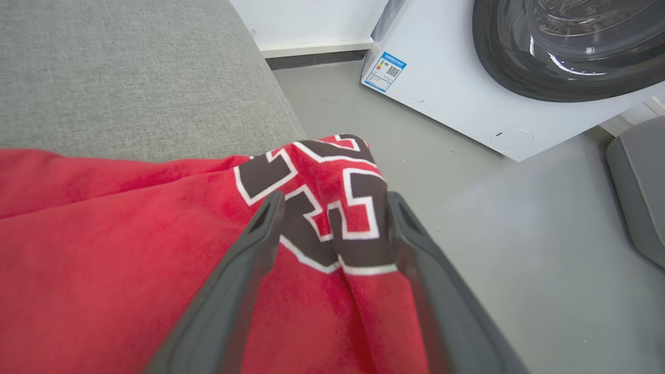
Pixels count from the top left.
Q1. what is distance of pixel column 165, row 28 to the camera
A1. 18.3 centimeters

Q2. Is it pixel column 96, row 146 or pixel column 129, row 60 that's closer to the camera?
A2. pixel column 96, row 146

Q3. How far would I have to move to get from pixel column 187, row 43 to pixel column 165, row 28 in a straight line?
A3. 2.0 centimeters

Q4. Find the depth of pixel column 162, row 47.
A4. 17.3 centimeters

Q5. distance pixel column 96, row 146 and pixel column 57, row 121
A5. 2.5 centimeters

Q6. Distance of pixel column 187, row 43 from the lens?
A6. 18.5 centimeters

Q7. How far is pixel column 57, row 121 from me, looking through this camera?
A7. 12.9 centimeters

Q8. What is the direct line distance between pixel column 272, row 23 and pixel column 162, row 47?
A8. 42.8 centimeters

